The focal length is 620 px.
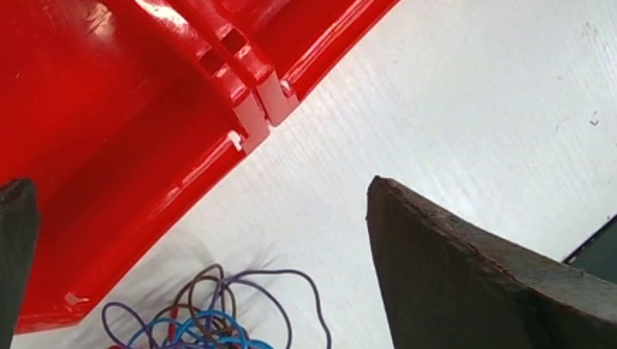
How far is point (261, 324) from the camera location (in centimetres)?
33.6

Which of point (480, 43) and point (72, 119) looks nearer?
point (72, 119)

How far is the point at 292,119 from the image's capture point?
1.002 feet

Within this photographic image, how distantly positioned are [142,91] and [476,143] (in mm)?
187

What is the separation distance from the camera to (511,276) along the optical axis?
0.306ft

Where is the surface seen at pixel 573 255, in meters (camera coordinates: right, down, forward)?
(0.162, 0.049, 0.415)

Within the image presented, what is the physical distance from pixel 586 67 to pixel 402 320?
287 mm

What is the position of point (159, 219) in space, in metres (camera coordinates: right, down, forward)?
(-0.062, 0.019, 0.249)

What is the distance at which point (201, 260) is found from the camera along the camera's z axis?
0.31 metres

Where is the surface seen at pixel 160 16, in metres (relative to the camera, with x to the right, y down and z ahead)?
(-0.047, -0.050, 0.187)

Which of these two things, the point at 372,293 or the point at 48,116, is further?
the point at 372,293

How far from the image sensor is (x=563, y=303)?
8.2 cm

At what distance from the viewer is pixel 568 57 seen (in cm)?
36.0

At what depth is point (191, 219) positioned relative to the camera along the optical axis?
30.1 cm

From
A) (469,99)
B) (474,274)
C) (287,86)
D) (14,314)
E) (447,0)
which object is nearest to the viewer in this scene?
(474,274)

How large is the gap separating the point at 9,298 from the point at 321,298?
238 mm

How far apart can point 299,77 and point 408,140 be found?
100 mm

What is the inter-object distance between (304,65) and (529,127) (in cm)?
16.8

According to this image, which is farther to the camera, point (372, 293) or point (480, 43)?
point (372, 293)

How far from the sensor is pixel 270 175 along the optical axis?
31.1 centimetres

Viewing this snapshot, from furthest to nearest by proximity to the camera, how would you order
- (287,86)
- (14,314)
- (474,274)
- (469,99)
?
(469,99)
(287,86)
(14,314)
(474,274)

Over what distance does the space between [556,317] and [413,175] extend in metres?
0.27

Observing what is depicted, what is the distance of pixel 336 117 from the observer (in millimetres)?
315
